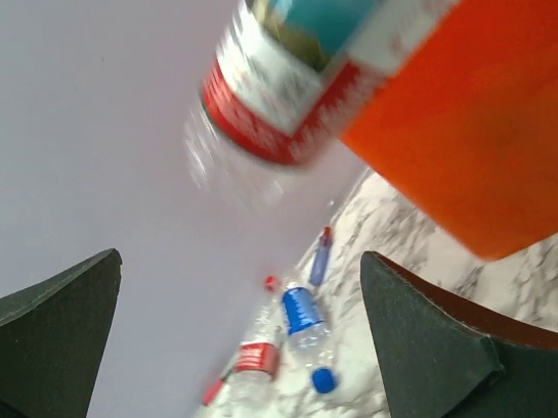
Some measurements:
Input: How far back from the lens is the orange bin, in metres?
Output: 0.360 m.
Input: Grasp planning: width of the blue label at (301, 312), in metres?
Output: 0.047 m.
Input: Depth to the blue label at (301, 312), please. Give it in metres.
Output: 0.617 m.
